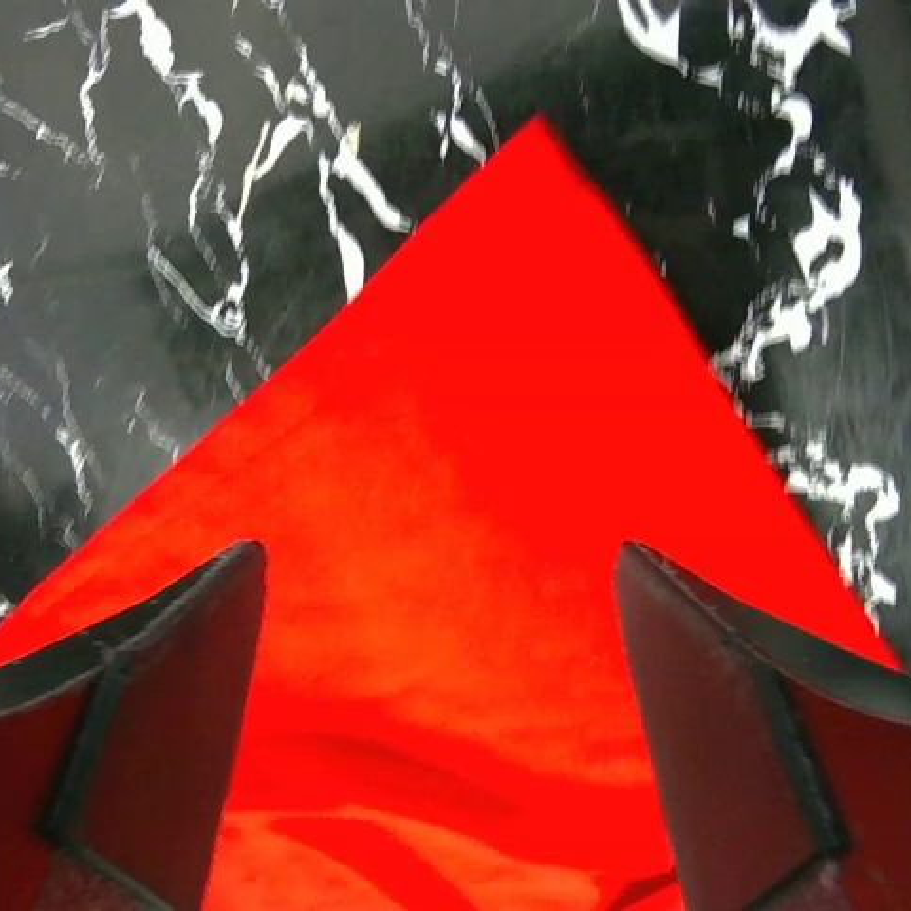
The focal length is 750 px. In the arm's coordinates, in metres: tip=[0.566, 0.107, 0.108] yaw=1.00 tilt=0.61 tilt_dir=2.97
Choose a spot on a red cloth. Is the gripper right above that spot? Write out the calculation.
Red cloth: at (511, 412)
Spot straight below the gripper: (515, 438)
Error right in the picture ≈ -0.002 m
Error up in the picture ≈ 0.008 m
Picture right, in the arm's axes = (cos(yaw), sin(yaw)) = (cos(1.00), sin(1.00)) = (0.540, 0.841)
Picture up, in the arm's axes = (-sin(yaw), cos(yaw)) = (-0.841, 0.540)
Move = error right × picture right + error up × picture up = -0.002 × (0.540, 0.841) + 0.008 × (-0.841, 0.540) = (-0.008, 0.003) m
New position = tip + move = (0.566, 0.107) + (-0.008, 0.003) = (0.558, 0.110) m
Length of the move = √((-0.008)² + 0.003²) = 0.009 m
Lined up (within 0.02 m)? 0.009 < 0.02, so yes
